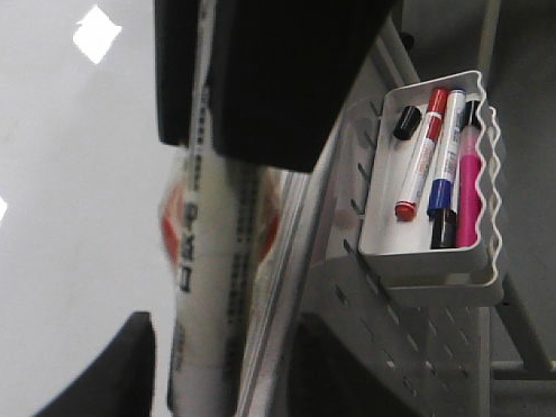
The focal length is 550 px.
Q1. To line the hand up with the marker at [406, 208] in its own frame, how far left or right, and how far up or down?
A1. 15 centimeters to the right and 9 centimeters down.

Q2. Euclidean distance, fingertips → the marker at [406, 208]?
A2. About 36 centimeters.

